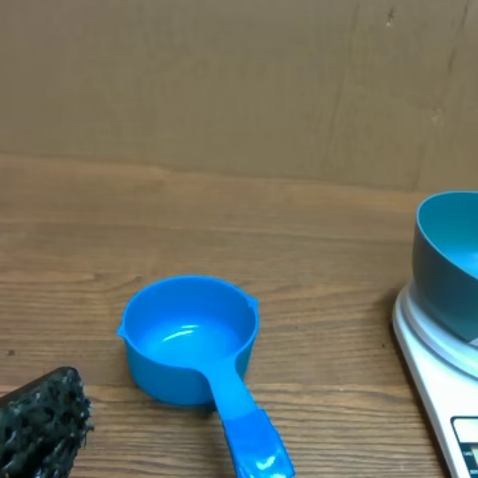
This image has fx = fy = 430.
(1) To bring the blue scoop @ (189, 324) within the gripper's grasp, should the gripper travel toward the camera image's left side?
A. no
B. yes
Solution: B.
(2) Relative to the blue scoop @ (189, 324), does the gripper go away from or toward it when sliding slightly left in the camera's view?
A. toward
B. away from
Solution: A.
